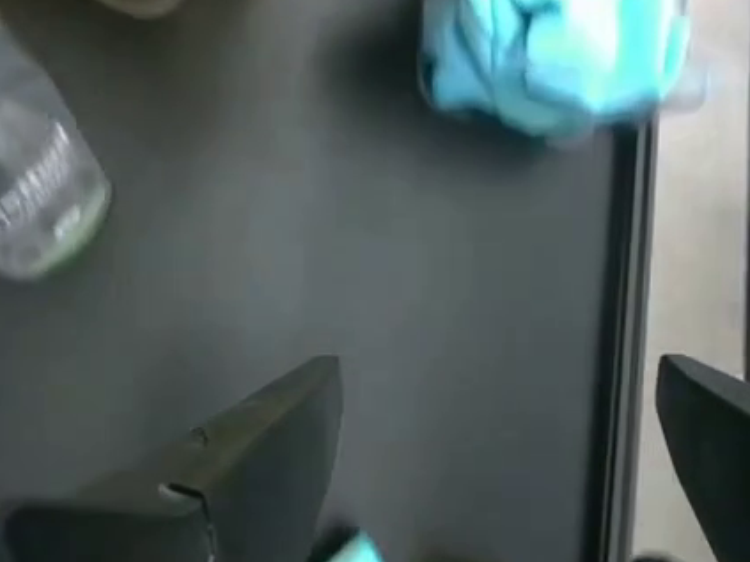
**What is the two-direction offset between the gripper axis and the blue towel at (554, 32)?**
right 4.6 cm, up 7.3 cm

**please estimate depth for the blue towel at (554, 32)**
roughly 31.1 cm

